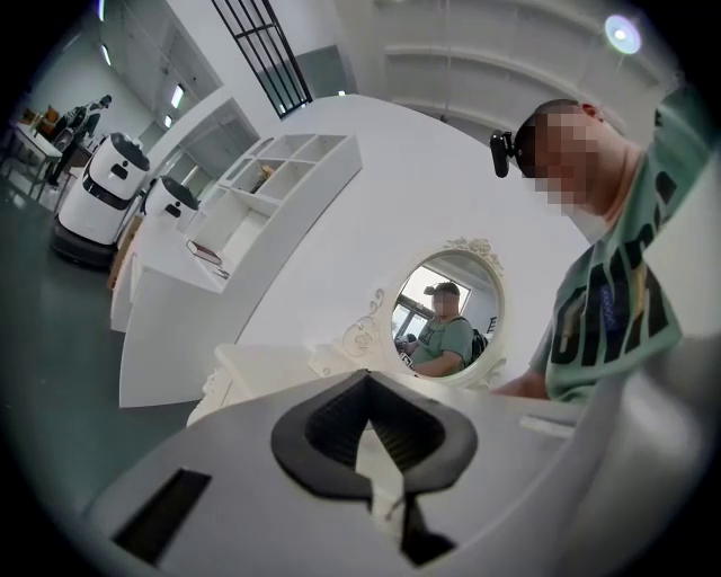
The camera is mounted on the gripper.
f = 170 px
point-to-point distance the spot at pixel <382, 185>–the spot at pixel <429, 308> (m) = 0.797
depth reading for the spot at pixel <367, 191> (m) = 0.981
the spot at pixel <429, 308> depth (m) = 0.723
